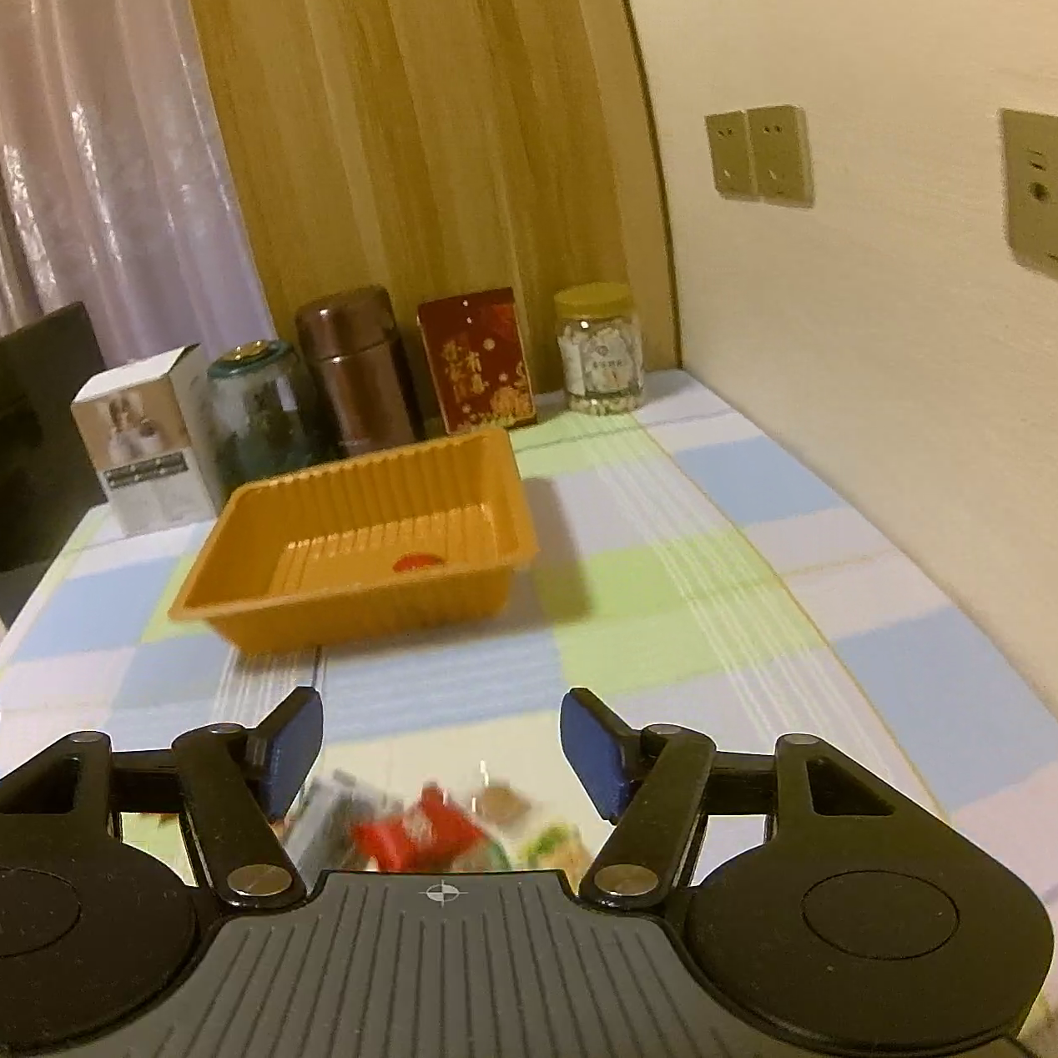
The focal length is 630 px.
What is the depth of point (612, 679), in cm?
38.0
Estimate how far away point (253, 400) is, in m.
0.650
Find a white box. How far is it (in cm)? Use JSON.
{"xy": [143, 415], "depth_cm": 62.0}
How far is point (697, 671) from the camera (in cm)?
36.8
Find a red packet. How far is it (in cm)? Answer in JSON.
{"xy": [473, 340], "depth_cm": 65.3}
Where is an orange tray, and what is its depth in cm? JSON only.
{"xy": [301, 555], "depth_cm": 59.0}
